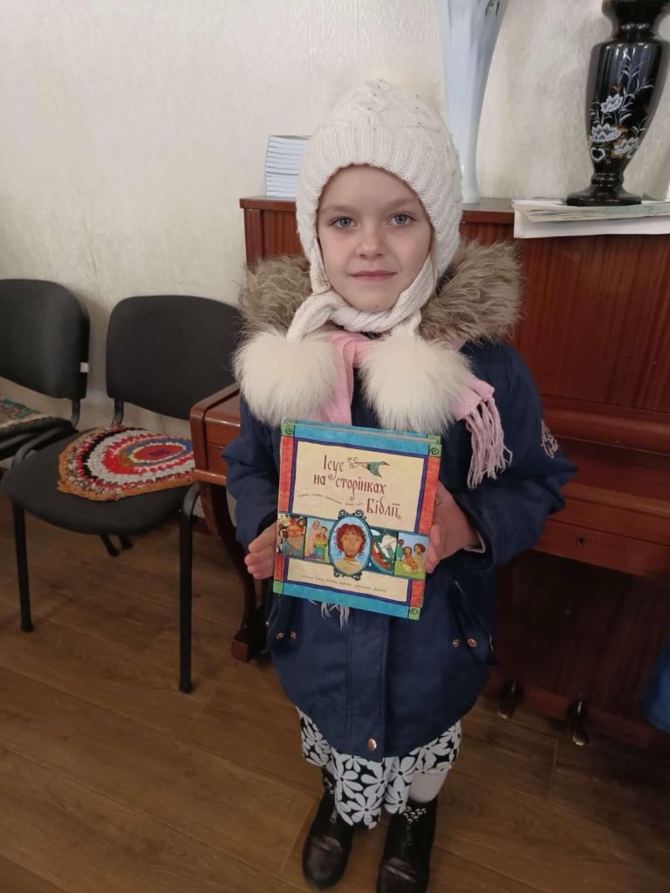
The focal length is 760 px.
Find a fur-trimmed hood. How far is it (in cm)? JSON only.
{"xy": [443, 313], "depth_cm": 97.5}
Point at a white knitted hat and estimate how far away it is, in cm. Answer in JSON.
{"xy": [402, 351], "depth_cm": 94.1}
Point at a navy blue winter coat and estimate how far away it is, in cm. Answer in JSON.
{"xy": [456, 618], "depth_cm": 110.8}
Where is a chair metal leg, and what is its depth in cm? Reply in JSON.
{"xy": [187, 588], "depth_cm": 170.1}
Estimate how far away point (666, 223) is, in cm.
117.9
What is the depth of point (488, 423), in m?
0.98
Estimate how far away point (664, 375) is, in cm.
128.4
